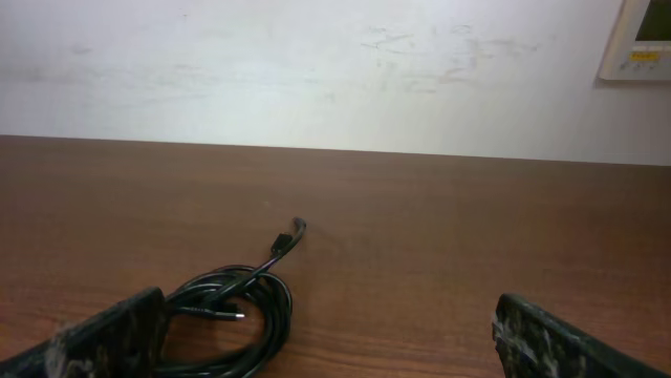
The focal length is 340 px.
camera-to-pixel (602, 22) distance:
48.6 centimetres
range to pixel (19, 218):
45.0 centimetres
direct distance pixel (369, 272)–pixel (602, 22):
49.6 centimetres
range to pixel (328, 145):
63.4 centimetres
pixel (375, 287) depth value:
34.0 centimetres
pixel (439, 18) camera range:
51.3 centimetres
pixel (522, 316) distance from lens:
8.1 centimetres
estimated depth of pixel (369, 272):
35.8 centimetres
